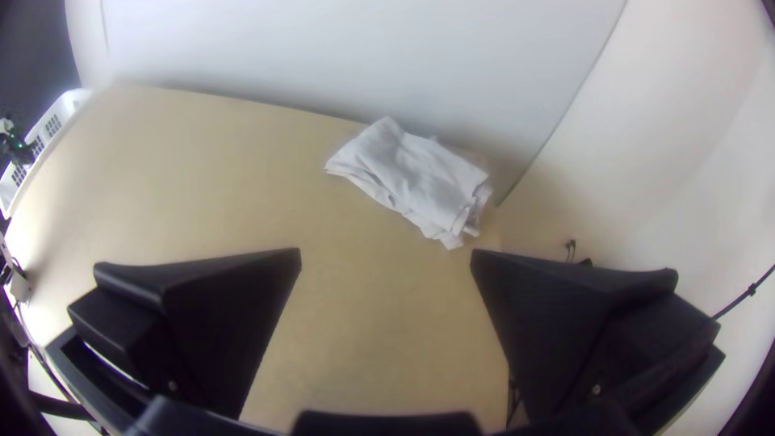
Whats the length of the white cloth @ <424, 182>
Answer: Roughly 26.5 centimetres.
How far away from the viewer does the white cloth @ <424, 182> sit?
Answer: Roughly 46.9 centimetres.
